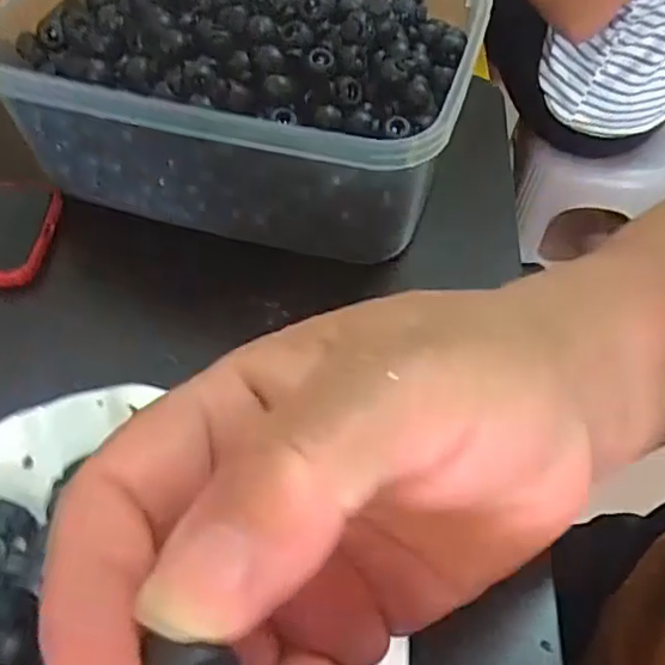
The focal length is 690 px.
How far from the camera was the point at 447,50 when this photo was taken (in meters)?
0.354

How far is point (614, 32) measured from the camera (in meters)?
0.890

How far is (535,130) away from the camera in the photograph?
102.7cm

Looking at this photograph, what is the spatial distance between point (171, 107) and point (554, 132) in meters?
0.855

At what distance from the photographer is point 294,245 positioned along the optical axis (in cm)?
35.7

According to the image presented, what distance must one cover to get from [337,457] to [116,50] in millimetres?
280

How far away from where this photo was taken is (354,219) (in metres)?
0.333

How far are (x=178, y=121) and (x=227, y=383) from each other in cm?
19.2

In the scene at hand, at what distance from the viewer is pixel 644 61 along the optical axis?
2.937 ft

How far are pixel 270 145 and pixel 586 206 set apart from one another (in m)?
0.932

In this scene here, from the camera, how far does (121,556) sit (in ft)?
0.363

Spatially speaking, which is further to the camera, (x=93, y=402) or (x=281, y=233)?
(x=281, y=233)

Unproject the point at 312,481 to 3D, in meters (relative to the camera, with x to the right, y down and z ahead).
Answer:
(-0.003, 0.023, 0.110)

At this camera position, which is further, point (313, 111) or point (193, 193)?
point (193, 193)

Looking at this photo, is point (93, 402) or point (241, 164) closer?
point (93, 402)

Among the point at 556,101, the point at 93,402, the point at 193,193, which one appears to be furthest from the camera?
the point at 556,101

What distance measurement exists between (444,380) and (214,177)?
0.776 ft

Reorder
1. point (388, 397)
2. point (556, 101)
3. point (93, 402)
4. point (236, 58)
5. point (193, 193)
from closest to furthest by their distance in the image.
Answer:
point (388, 397), point (93, 402), point (236, 58), point (193, 193), point (556, 101)

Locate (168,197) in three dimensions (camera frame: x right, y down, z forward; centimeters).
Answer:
(-8.5, -6.9, 35.4)

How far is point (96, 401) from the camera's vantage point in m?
0.281

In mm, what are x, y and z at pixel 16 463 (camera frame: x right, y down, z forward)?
(-120, 50, 265)

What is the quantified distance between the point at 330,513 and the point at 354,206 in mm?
233

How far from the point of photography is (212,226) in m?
0.362
